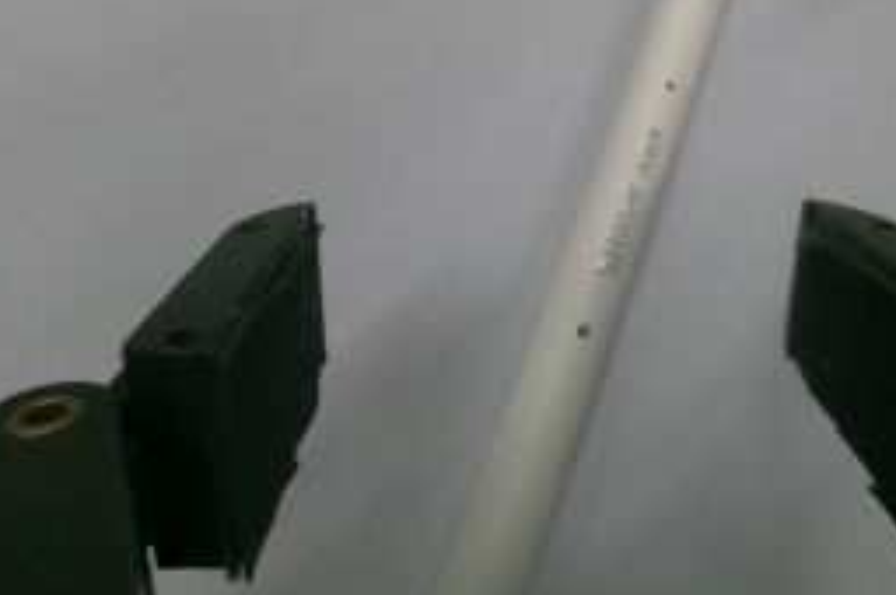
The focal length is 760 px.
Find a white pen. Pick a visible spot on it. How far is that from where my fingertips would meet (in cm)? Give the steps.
Where the fingertips would meet: at (549, 253), depth ≈ 11.2 cm
White pen: at (498, 544), depth ≈ 11.7 cm
Forward = object depth - fingertip depth = 11.7 - 11.2 = 0.5 cm
Right of the fingertips ≈ -0.7 cm
Down from the fingertips ≈ 4.5 cm
Distance = √(forward² + right² + down²) = √(0.5² + (-0.7)² + 4.5²) = 4.6 cm
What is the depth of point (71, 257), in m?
0.14
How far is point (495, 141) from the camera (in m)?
0.14
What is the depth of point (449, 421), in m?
0.12
